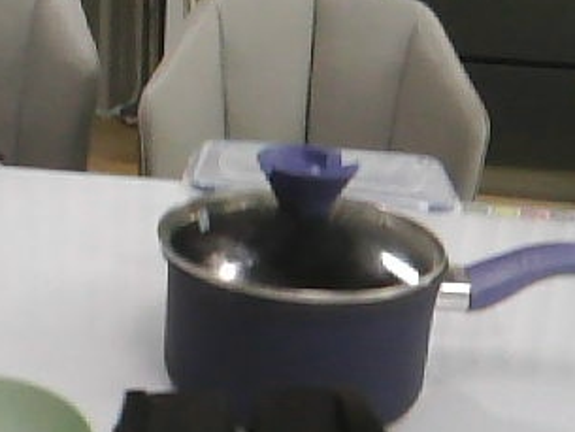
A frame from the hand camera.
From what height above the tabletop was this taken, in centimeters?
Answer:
29
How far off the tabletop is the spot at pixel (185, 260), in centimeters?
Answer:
9
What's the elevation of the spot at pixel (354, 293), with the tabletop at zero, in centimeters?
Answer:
9
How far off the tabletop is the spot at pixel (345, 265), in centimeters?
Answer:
9
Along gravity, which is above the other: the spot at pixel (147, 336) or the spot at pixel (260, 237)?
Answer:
spot at pixel (260, 237)
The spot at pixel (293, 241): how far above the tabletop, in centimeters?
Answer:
10
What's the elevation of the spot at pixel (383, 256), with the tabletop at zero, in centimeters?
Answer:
9
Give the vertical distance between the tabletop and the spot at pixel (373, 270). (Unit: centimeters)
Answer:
9
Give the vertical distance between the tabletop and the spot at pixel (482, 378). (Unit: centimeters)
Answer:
0
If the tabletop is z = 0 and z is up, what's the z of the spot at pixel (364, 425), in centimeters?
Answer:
23
